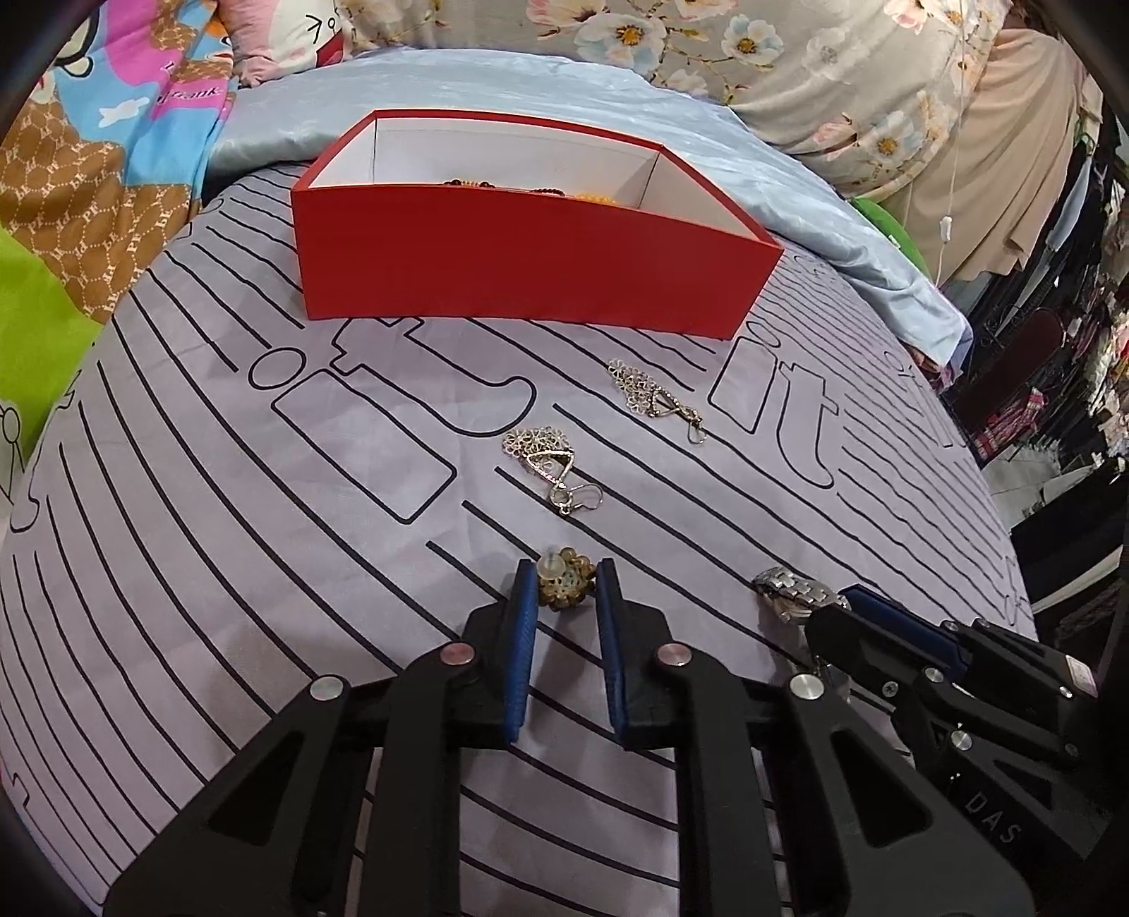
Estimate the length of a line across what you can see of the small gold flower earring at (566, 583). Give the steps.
Physical size ≈ 1.9 cm
Edges: (564, 547), (569, 608)
Size in pixels = √((569 - 564)² + (608 - 547)²) = 61 px
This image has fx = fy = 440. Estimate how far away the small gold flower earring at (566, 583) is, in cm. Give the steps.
Distance = focal length · physical size / size in pixels = 440 · 1.9 / 61 = 13.7 cm
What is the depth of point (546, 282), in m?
0.183
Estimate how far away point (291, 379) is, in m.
0.148
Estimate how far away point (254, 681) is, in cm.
9.0
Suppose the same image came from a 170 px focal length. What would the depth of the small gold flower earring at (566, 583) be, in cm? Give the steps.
Distance = focal length · physical size / size in pixels = 170 · 1.9 / 61 = 5.3 cm
